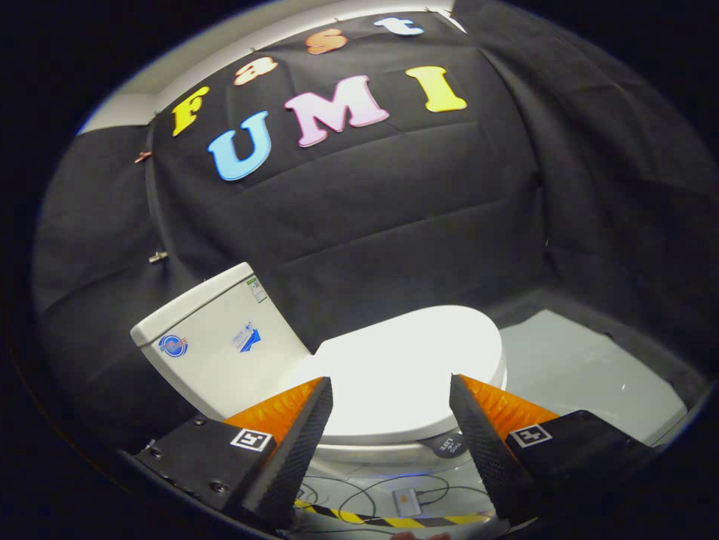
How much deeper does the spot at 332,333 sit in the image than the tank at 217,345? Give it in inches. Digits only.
27.4
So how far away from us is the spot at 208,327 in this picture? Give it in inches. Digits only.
15.1
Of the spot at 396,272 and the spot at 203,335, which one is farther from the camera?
spot at 396,272
